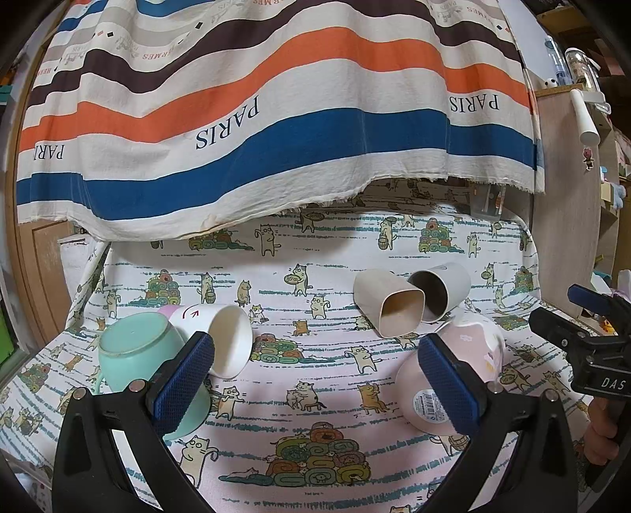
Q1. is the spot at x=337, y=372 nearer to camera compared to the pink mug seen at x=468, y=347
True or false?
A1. False.

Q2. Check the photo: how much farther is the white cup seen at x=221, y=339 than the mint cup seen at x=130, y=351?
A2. ~139 mm.

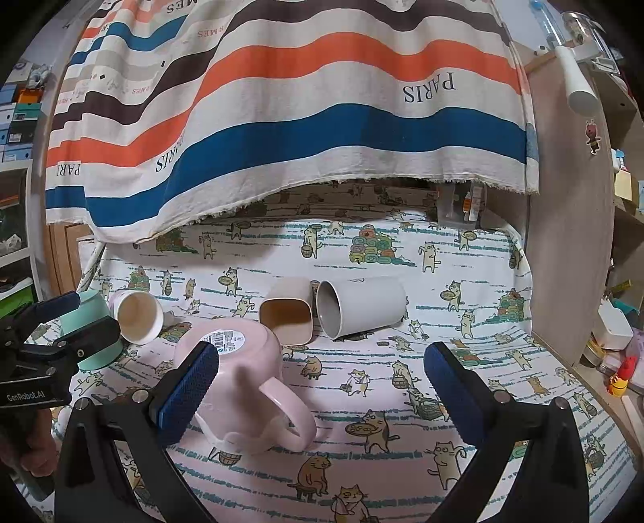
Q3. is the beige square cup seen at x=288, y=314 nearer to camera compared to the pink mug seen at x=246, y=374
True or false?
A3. False.

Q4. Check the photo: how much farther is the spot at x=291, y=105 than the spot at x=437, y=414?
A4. ~127 mm.

